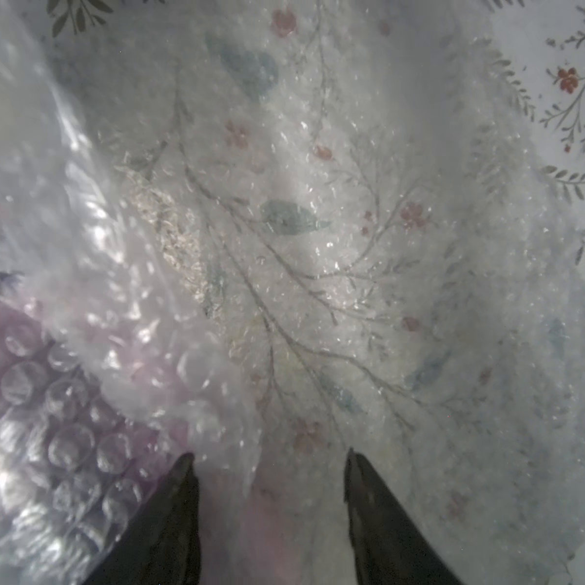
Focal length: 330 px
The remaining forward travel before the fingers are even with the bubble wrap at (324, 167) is 9cm.
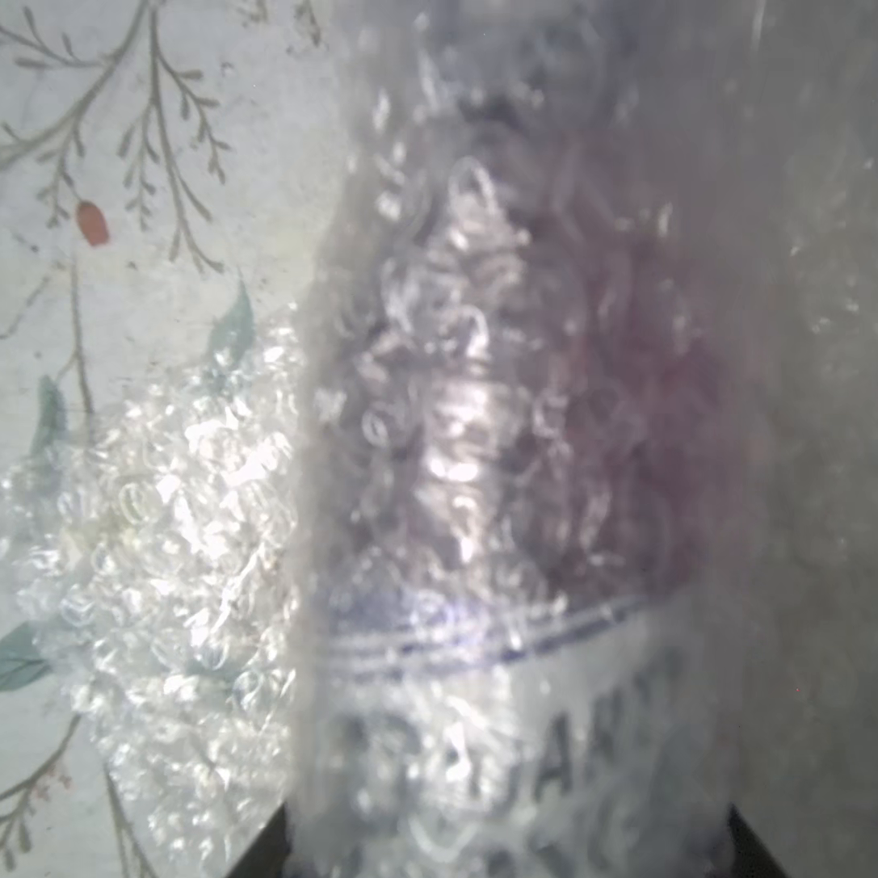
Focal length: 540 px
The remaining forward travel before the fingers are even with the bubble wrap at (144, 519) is 3cm.
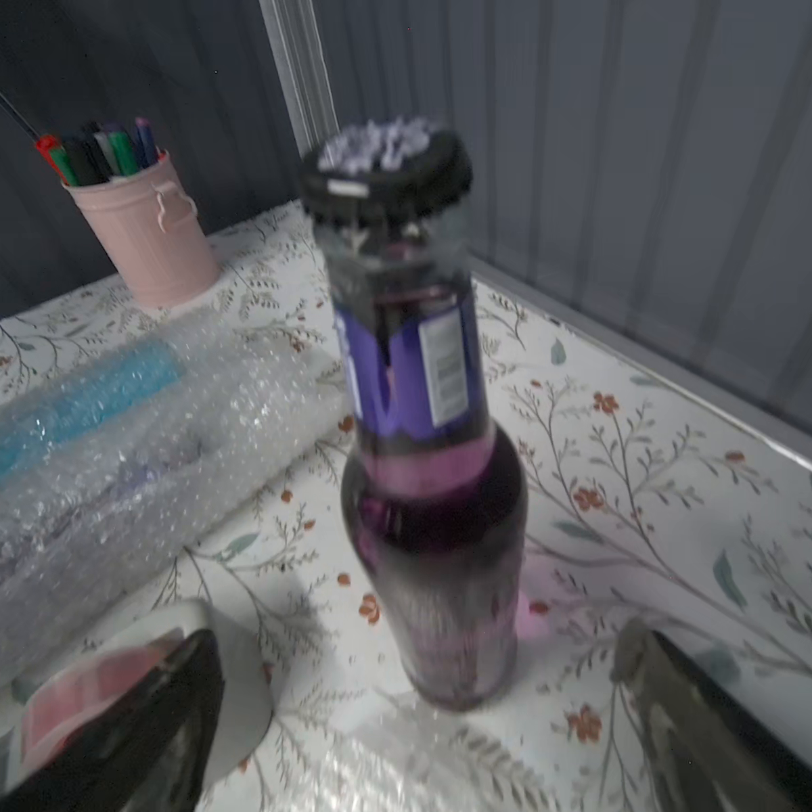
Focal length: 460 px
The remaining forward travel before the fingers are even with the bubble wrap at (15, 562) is 9cm.
